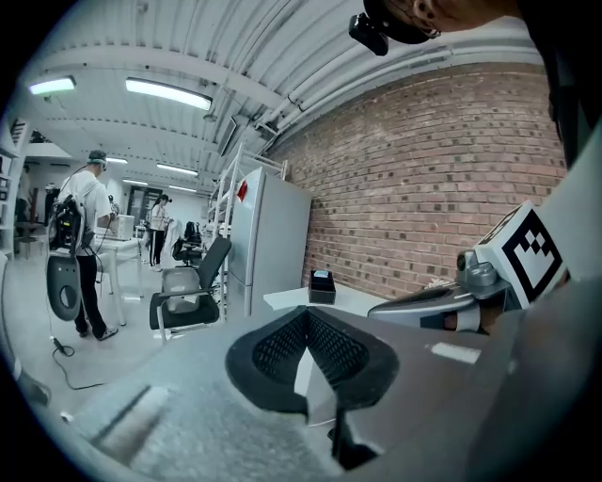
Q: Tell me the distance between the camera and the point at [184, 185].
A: 354.5 cm
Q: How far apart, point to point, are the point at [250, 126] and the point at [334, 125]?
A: 124.6 cm
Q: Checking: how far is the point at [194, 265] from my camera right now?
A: 277.8 cm
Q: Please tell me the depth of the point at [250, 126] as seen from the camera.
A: 165.4 cm
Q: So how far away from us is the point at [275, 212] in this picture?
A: 101.6 cm
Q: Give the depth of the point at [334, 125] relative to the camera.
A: 119.5 cm
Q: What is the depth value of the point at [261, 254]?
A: 97.3 cm
